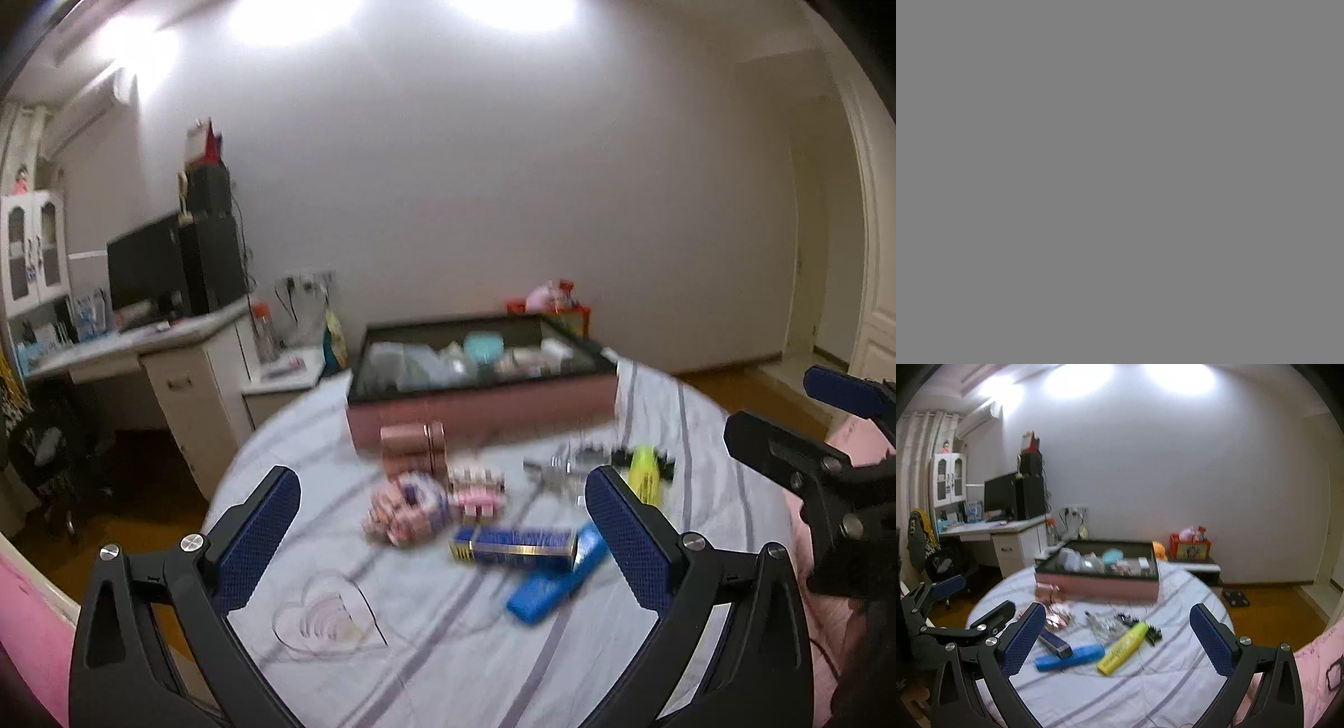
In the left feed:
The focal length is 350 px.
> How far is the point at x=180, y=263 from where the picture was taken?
94.0 cm.
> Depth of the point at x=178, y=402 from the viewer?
93.1 cm.
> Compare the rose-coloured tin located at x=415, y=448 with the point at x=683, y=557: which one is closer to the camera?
The point at x=683, y=557.
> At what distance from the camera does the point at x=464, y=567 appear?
19.0 cm.
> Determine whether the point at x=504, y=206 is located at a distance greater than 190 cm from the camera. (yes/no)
No.
